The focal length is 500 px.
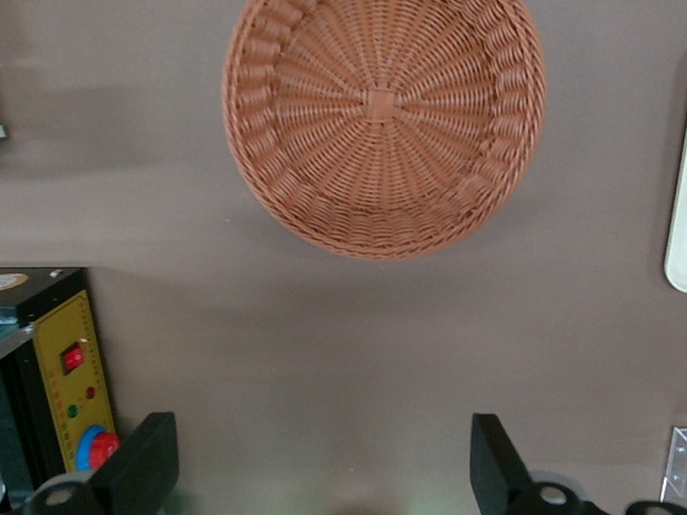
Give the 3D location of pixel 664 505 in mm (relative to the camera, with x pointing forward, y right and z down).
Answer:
(96, 64, 49)

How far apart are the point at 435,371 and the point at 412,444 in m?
0.110

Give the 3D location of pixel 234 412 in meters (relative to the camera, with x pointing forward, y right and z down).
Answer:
(0.635, -0.137, 0.195)

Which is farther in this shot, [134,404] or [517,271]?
[134,404]

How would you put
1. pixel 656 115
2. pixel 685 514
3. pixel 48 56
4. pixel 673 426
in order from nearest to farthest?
1. pixel 685 514
2. pixel 656 115
3. pixel 48 56
4. pixel 673 426

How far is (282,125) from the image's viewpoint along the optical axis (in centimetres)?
51.2

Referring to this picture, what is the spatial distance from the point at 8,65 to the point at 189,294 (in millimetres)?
297

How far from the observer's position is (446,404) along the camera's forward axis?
1.996 feet

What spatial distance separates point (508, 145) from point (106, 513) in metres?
0.445

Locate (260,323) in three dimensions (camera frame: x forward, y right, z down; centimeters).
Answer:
(59.4, -9.7, 7.7)

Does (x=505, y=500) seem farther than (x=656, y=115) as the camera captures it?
No

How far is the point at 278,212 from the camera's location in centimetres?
49.6

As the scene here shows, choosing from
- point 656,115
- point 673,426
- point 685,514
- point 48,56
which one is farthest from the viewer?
point 673,426

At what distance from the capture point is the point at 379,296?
572mm

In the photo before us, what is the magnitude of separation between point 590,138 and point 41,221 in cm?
60.2

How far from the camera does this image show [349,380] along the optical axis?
608 millimetres

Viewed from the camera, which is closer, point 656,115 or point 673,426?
point 656,115

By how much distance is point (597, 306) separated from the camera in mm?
555

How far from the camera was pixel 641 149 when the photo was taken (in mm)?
499

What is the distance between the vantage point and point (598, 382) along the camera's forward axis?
0.583 metres

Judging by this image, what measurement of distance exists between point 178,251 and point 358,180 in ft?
0.724

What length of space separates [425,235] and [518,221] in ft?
0.369

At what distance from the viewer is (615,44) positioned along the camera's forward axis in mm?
472
